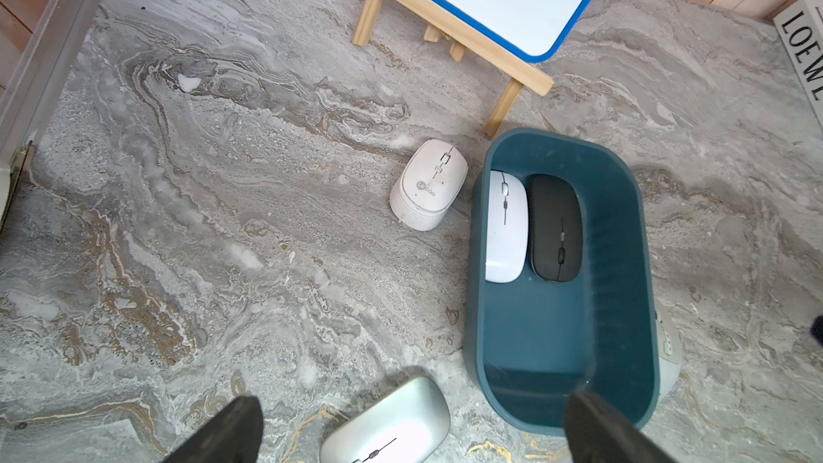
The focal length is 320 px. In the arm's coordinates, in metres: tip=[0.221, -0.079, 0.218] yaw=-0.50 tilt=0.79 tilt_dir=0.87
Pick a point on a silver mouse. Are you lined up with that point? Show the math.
Silver mouse: at (372, 452)
Where the gripper would land, going straight down: (370, 351)
Gap right in the image ~ 0.003 m
Gap up in the image ~ -0.069 m
Image right, in the arm's axes = (cos(yaw), sin(yaw)) = (cos(-0.50), sin(-0.50)) = (0.878, -0.479)
Image up, in the arm's axes = (-sin(yaw), cos(yaw)) = (0.479, 0.878)
Move = gap right * image right + gap up * image up = 0.003 * (0.878, -0.479) + (-0.069) * (0.479, 0.878) = (-0.030, -0.062) m
New position = tip + move = (0.221, -0.079) + (-0.030, -0.062) = (0.191, -0.141) m
Length of the move = sqrt((-0.030)**2 + (-0.062)**2) = 0.069 m
Lined up (within 0.02 m)? 0.069 >= 0.02, so no
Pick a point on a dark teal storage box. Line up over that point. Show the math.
Dark teal storage box: at (552, 337)
Where the gripper would land, going straight down: (370, 351)
Gap right in the image ~ 0.179 m
Gap up in the image ~ 0.009 m
Image right, in the arm's axes = (cos(yaw), sin(yaw)) = (cos(-0.50), sin(-0.50)) = (0.878, -0.479)
Image up, in the arm's axes = (-sin(yaw), cos(yaw)) = (0.479, 0.878)
Move = gap right * image right + gap up * image up = 0.179 * (0.878, -0.479) + 0.009 * (0.479, 0.878) = (0.161, -0.078) m
New position = tip + move = (0.221, -0.079) + (0.161, -0.078) = (0.382, -0.157) m
Length of the move = sqrt(0.161**2 + (-0.078)**2) = 0.179 m
Lined up already (within 0.02 m)? 0.179 >= 0.02, so no
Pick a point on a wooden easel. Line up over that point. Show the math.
Wooden easel: at (445, 24)
Where the gripper would land, going straight down: (370, 351)
Gap right in the image ~ 0.054 m
Gap up in the image ~ 0.266 m
Image right, in the arm's axes = (cos(yaw), sin(yaw)) = (cos(-0.50), sin(-0.50)) = (0.878, -0.479)
Image up, in the arm's axes = (-sin(yaw), cos(yaw)) = (0.479, 0.878)
Move = gap right * image right + gap up * image up = 0.054 * (0.878, -0.479) + 0.266 * (0.479, 0.878) = (0.175, 0.208) m
New position = tip + move = (0.221, -0.079) + (0.175, 0.208) = (0.396, 0.129) m
Length of the move = sqrt(0.175**2 + 0.208**2) = 0.272 m
Lined up already (within 0.02 m)? 0.272 >= 0.02, so no
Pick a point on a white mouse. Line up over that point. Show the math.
White mouse: at (506, 223)
Where the gripper would land, going straight down: (370, 351)
Gap right in the image ~ 0.125 m
Gap up in the image ~ 0.108 m
Image right, in the arm's axes = (cos(yaw), sin(yaw)) = (cos(-0.50), sin(-0.50)) = (0.878, -0.479)
Image up, in the arm's axes = (-sin(yaw), cos(yaw)) = (0.479, 0.878)
Move = gap right * image right + gap up * image up = 0.125 * (0.878, -0.479) + 0.108 * (0.479, 0.878) = (0.161, 0.035) m
New position = tip + move = (0.221, -0.079) + (0.161, 0.035) = (0.382, -0.044) m
Length of the move = sqrt(0.161**2 + 0.035**2) = 0.165 m
Lined up already (within 0.02 m)? 0.165 >= 0.02, so no
